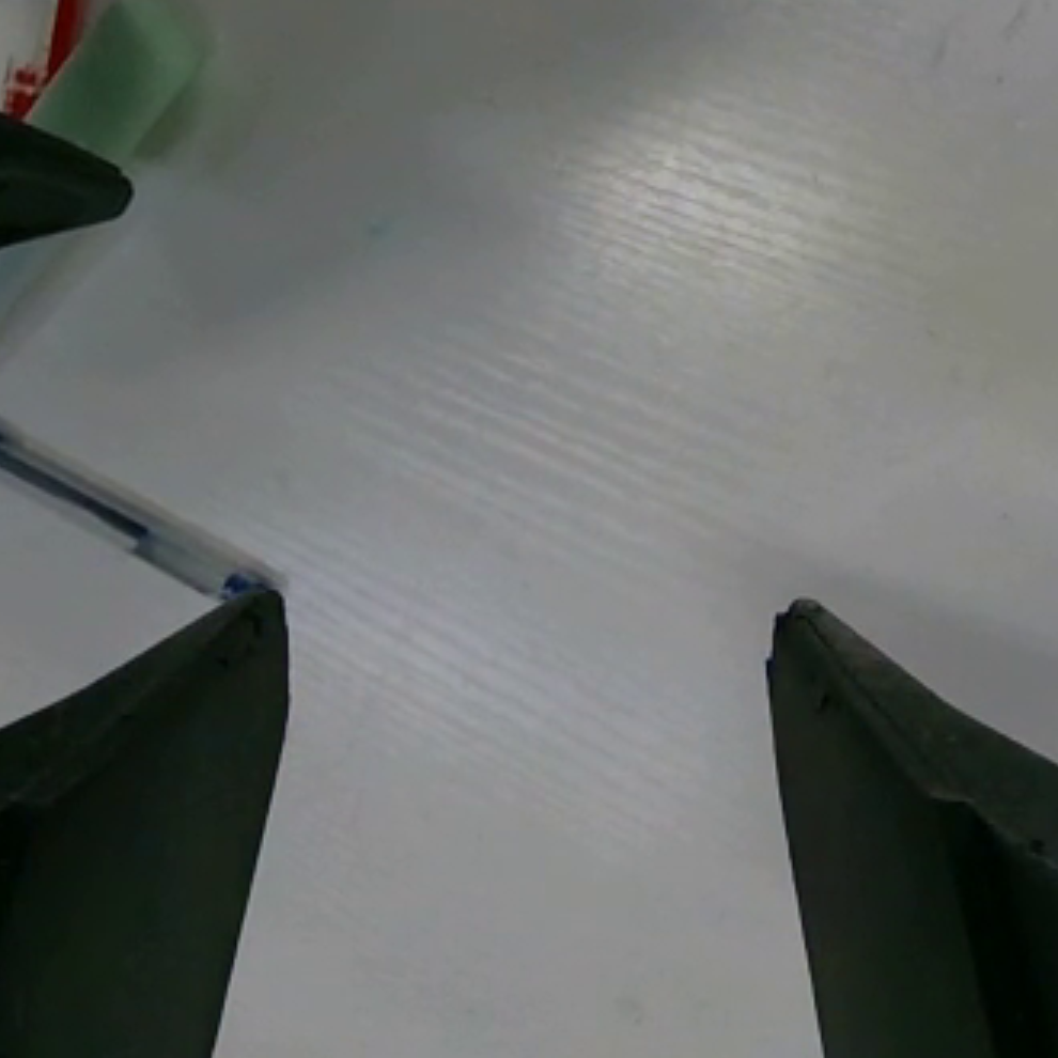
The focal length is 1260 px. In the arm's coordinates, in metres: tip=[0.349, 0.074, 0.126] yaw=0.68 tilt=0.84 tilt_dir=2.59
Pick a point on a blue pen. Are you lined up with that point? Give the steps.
Blue pen: at (200, 565)
Spot straight below the gripper: (738, 514)
Offset right in the image ~ -0.129 m
Offset up in the image ~ -0.018 m
Image right, in the arm's axes = (cos(yaw), sin(yaw)) = (cos(0.68), sin(0.68)) = (0.778, 0.629)
Image up, in the arm's axes = (-sin(yaw), cos(yaw)) = (-0.629, 0.778)
Move = offset right * image right + offset up * image up = -0.129 * (0.778, 0.629) + (-0.018) * (-0.629, 0.778) = (-0.089, -0.095) m
Target = tip + move = (0.349, 0.074) + (-0.089, -0.095) = (0.260, -0.021) m
Distance to move = sqrt((-0.089)**2 + (-0.095)**2) = 0.130 m
Lined up (within 0.02 m)? 0.130 >= 0.02, so no
